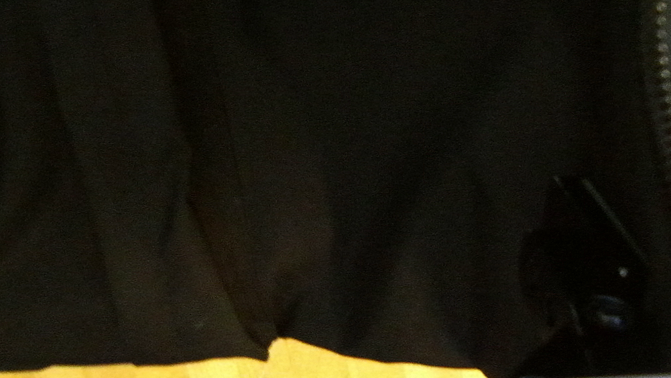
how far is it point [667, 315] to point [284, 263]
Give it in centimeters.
17.0 cm
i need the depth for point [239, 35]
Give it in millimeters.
The depth is 257 mm.
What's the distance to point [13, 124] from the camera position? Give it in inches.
I'd estimate 10.9 in.
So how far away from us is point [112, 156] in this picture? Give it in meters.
It's about 0.270 m away.
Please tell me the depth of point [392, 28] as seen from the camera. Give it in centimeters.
24.6 cm from the camera.
